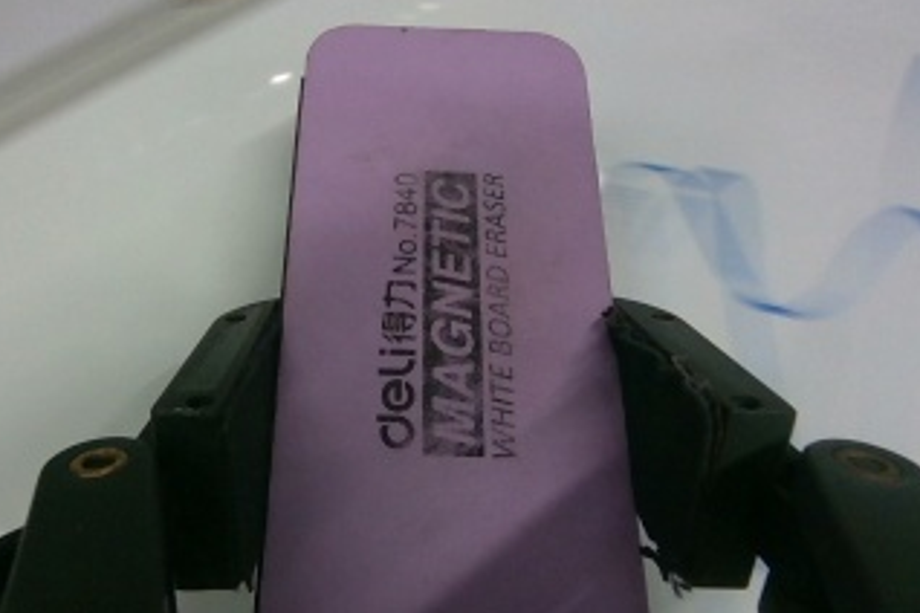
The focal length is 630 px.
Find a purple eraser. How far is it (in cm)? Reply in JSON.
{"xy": [452, 565], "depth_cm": 7.5}
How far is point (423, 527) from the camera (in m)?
0.076
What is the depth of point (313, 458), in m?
0.079
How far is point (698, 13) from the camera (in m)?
0.151
